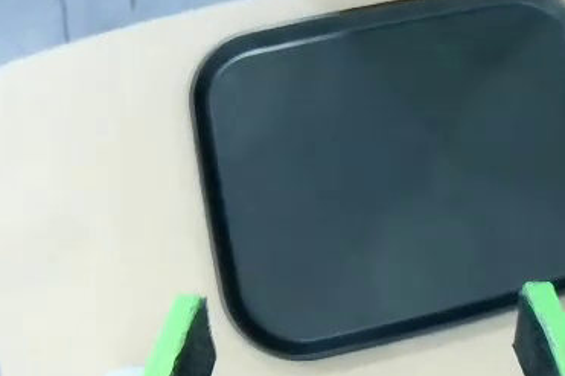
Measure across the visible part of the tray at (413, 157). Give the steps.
True size ≈ 26.6 cm
Opposite edges: (379, 5), (453, 323)
Size in pixels = √((453 - 379)² + (323 - 5)²) = 326 px
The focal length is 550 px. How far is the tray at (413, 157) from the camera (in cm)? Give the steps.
Distance = focal length · true size / size in pixels = 550 · 26.6 / 326 = 44.9 cm
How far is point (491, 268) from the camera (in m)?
0.406
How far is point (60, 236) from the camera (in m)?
0.407
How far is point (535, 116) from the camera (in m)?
0.443
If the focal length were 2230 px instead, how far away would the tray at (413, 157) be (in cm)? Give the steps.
Distance = focal length · true size / size in pixels = 2230 · 26.6 / 326 = 182.0 cm
